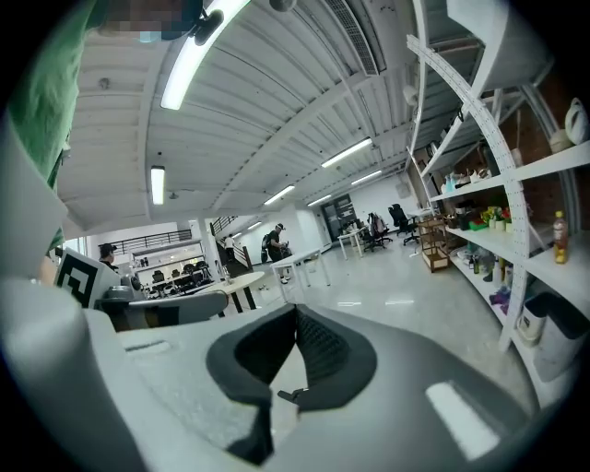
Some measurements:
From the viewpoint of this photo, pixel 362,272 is 8.7 ft away.
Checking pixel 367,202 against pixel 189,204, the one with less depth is pixel 189,204.
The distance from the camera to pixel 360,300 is 5.6 ft.
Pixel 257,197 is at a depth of 14.9 ft.
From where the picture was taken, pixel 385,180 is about 14.7 ft away.
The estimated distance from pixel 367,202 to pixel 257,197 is 13.3 ft.
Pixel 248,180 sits 11.2 ft from the camera.
